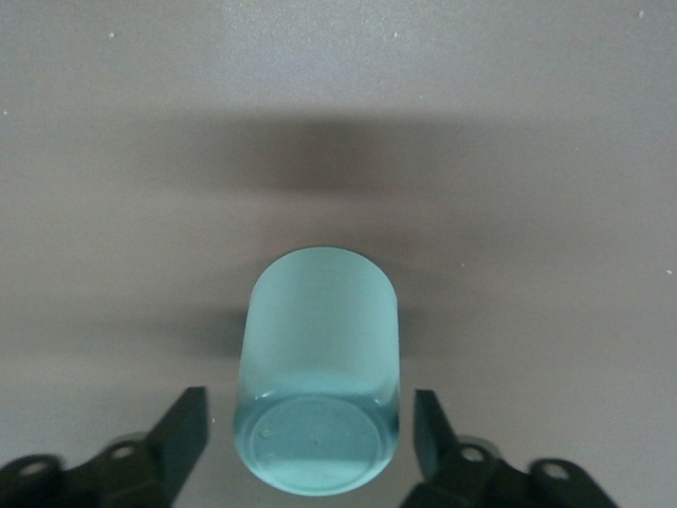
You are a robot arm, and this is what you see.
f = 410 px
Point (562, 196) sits 7 inches from the camera.
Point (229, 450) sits 10 inches from the camera.
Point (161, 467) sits 5 inches from the camera.
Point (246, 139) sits 7 inches from the camera.
